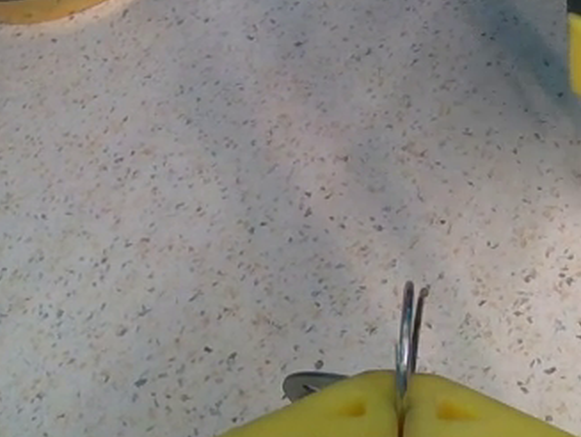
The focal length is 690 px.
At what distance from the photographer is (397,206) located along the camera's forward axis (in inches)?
11.73

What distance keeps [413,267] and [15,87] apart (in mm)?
275

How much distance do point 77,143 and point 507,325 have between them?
0.809ft

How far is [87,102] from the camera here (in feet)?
1.315

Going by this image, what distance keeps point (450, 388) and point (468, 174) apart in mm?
221

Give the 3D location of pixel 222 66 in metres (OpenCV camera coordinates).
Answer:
(-0.036, -0.083, 0.382)

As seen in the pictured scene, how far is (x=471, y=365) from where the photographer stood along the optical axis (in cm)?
25.2

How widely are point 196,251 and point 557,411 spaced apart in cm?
16.7

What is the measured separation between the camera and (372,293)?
280 mm

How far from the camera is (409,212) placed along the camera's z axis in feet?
0.965

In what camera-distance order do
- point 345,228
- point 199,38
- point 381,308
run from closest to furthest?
1. point 381,308
2. point 345,228
3. point 199,38

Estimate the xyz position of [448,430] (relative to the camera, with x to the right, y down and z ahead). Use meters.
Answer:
(0.017, 0.023, 0.075)

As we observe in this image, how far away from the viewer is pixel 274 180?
12.91 inches

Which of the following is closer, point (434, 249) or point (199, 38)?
point (434, 249)

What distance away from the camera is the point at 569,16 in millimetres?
185

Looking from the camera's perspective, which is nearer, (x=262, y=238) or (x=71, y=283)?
(x=262, y=238)

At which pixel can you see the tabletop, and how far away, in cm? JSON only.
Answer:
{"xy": [269, 182], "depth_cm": 32.8}

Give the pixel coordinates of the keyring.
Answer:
[407, 336]

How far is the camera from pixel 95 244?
13.49 inches
